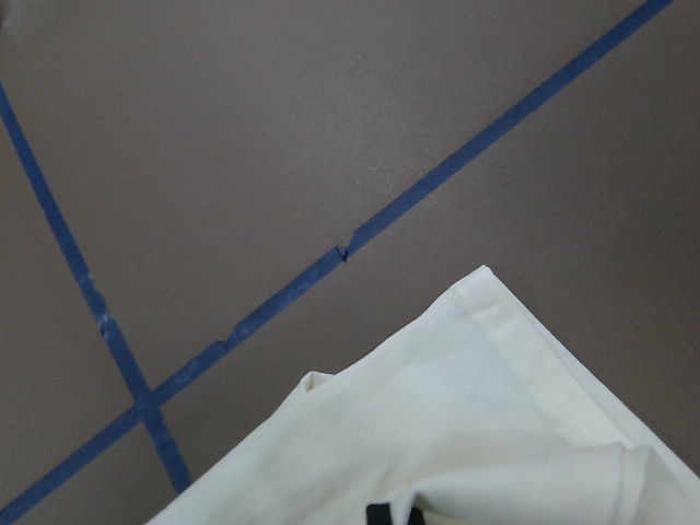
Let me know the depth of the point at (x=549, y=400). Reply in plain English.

The camera is 0.208 m from the point at (x=549, y=400).

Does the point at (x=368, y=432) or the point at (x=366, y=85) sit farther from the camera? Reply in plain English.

Probably the point at (x=366, y=85).

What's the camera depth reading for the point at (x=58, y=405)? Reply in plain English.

Roughly 0.269 m.

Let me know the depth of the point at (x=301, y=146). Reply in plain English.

Close to 0.300 m.

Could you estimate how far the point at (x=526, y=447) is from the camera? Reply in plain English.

Somewhere near 0.203 m.

